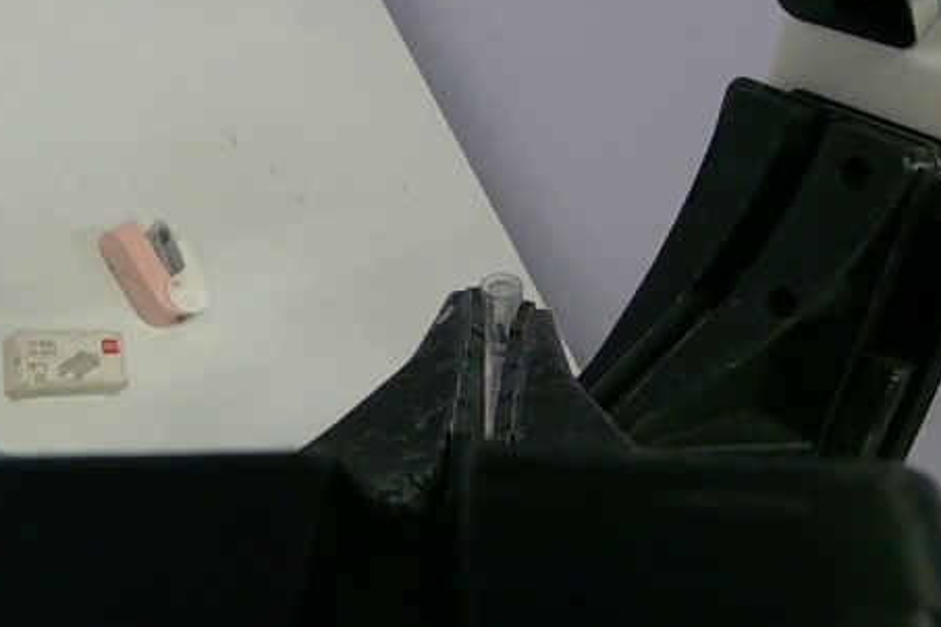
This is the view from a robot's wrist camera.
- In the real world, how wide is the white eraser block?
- 3.2 cm
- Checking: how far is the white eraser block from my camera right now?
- 40.6 cm
